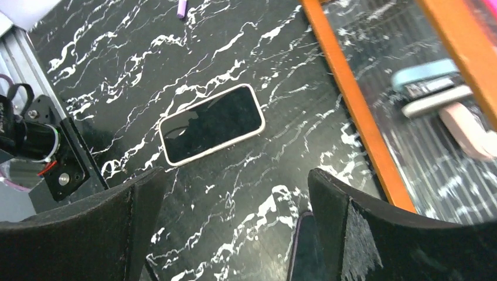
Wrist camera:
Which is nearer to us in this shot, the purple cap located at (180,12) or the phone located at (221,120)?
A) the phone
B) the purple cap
A
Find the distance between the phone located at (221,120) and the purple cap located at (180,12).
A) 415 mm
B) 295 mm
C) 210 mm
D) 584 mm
C
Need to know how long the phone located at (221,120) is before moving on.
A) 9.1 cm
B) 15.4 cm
B
